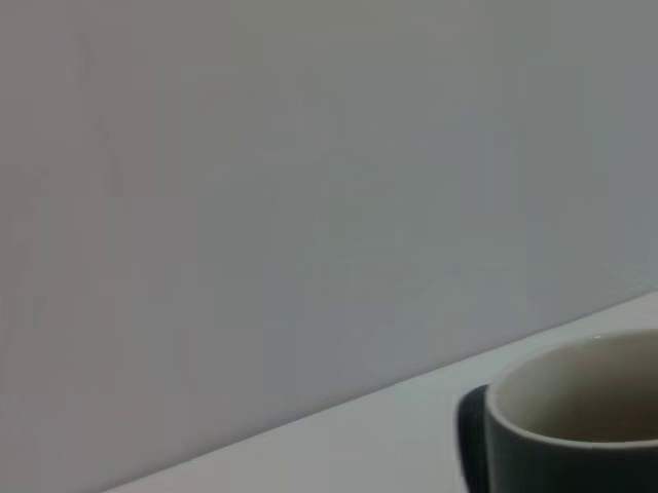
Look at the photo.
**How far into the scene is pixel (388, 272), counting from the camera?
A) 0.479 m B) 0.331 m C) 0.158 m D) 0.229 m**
A) 0.479 m

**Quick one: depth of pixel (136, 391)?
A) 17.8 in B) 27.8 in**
A) 17.8 in

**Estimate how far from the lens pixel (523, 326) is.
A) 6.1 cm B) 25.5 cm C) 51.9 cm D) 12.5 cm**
C) 51.9 cm

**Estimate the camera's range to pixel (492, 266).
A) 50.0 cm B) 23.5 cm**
A) 50.0 cm

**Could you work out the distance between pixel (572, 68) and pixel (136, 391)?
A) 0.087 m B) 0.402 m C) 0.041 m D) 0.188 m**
B) 0.402 m

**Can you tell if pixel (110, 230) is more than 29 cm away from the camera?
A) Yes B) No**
A) Yes

